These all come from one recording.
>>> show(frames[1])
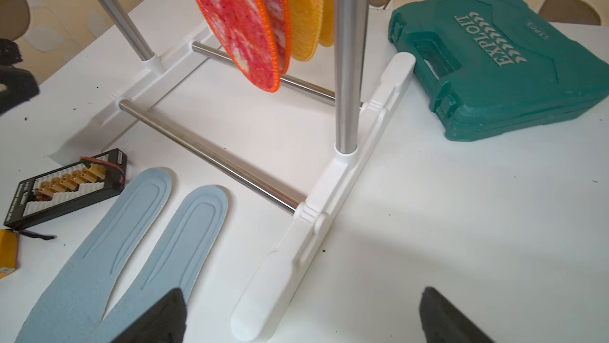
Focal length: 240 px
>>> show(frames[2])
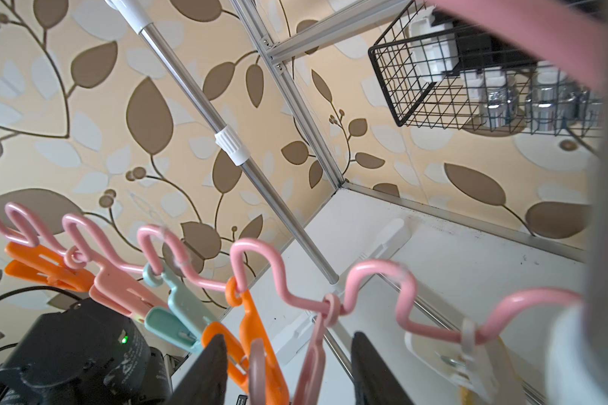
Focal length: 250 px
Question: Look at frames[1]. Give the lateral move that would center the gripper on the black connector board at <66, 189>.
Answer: 33.1 cm to the left

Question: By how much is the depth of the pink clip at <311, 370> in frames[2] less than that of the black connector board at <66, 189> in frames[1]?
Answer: 24.2 cm

